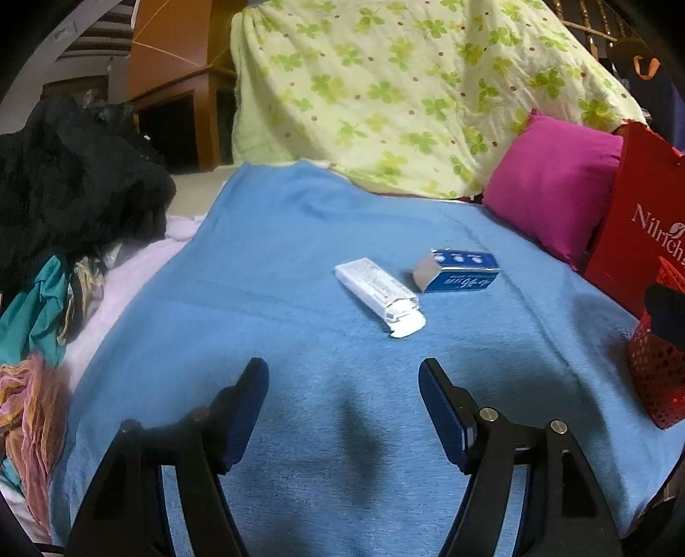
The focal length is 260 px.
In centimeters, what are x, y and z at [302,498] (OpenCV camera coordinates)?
(-2.4, 12.7, 12.6)

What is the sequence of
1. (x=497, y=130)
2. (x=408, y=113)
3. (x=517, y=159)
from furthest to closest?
(x=408, y=113) > (x=497, y=130) > (x=517, y=159)

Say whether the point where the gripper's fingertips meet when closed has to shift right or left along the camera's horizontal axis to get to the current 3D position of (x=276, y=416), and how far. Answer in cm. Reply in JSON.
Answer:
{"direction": "left", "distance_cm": 4.7}

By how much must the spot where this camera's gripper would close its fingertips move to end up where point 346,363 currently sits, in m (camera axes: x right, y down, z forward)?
(0.005, 0.024, 0.088)

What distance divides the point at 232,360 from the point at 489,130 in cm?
93.6

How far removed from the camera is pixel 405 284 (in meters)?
0.309

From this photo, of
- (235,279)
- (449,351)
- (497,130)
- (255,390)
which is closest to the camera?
(255,390)

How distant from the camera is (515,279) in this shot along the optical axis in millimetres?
311

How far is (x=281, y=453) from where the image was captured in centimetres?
15.0

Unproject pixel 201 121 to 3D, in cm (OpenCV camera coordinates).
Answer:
(-45.3, -56.1, 62.5)

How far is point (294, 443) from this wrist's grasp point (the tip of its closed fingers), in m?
0.079

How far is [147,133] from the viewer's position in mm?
605

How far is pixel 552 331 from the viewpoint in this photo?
22.9 centimetres

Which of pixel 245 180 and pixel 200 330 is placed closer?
pixel 200 330

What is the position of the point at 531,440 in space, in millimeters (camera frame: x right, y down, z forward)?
(61, 47, 58)

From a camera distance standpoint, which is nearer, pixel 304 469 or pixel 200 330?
pixel 304 469

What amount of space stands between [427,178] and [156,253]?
0.750 m

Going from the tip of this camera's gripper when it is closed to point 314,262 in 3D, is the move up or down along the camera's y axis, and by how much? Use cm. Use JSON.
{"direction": "up", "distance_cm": 7.8}

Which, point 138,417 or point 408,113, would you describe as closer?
point 138,417

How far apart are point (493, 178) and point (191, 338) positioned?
2.417 feet

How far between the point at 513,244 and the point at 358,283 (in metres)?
0.351

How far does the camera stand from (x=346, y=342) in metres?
0.239

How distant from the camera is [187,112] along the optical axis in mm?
596

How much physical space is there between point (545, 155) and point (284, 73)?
815 mm

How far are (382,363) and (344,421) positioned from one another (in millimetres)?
65

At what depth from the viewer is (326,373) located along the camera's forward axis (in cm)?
20.9

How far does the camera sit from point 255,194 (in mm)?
503
